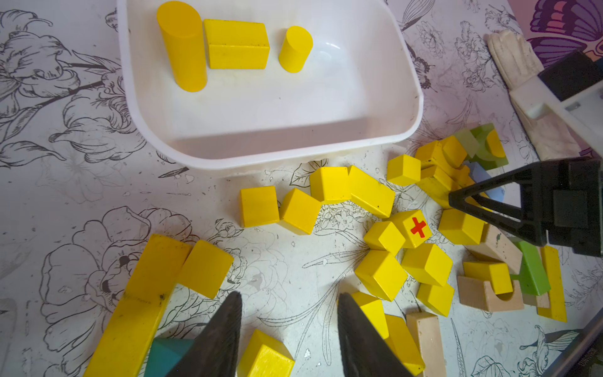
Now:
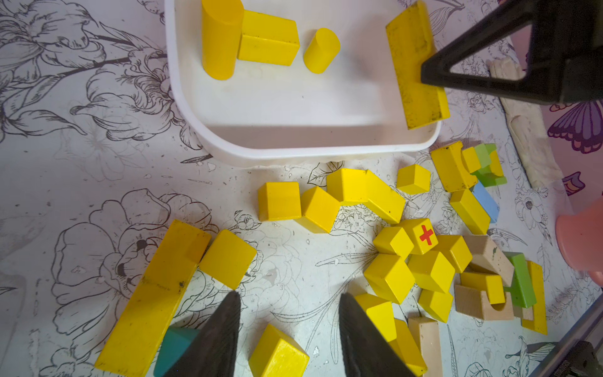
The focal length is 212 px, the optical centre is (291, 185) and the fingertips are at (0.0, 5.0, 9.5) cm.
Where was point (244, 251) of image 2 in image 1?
[221, 260]
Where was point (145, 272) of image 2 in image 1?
[126, 287]
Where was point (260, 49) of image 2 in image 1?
[230, 56]
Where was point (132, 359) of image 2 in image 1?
[118, 372]
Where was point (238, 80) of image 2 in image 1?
[212, 90]
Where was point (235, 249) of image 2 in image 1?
[211, 259]
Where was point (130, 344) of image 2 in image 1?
[114, 358]
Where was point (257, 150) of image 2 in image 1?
[228, 159]
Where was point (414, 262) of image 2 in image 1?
[408, 256]
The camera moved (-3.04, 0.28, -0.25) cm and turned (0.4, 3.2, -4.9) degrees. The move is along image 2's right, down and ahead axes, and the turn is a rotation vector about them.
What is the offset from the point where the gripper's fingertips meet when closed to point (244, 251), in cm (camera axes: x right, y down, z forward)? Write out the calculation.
Match in image 1: (221, 260)
Lens distortion: small
Without the rotation = (221, 260) rotated by (-0.4, -3.2, 4.9) degrees = (201, 256)
Parallax in x = 201 - 244 = -43 px
Pixels from centre = 201 - 291 = -90 px
Depth = (focal length × move right - pixels from centre × move ahead) / parallax = (212 × (-3.04) - (-90) × (-0.25)) / (-43) = (-644.48 - 22.5) / (-43) = -666.98 / (-43) = 15.5 cm
Right of the camera ≈ -3.4 cm
Down from the camera ≈ 4.6 cm
Offset = (right, down, depth) - fingertips = (-3.4, 4.6, 15.5) - (0.0, 5.0, 9.5) = (-3.4, -0.4, 6.0) cm
If I closed now, would that point be between the fingertips? no
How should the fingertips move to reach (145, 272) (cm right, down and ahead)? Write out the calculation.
Match in image 1: (126, 287)
Lens distortion: small
Without the rotation = (126, 287) rotated by (-0.4, -3.2, 4.9) degrees = (97, 278)
Parallax in x = 97 - 145 = -48 px
Pixels from centre = 97 - 291 = -194 px
Depth = (focal length × move right - pixels from centre × move ahead) / parallax = (212 × (-3.04) - (-194) × (-0.25)) / (-48) = (-644.48 - 48.5) / (-48) = -692.98 / (-48) = 14.4 cm
Right of the camera ≈ -9.9 cm
Down from the camera ≈ 5.6 cm
Offset = (right, down, depth) - fingertips = (-9.9, 5.6, 14.4) - (0.0, 5.0, 9.5) = (-9.9, 0.6, 4.9) cm
If I closed now, would that point be between the fingertips? no
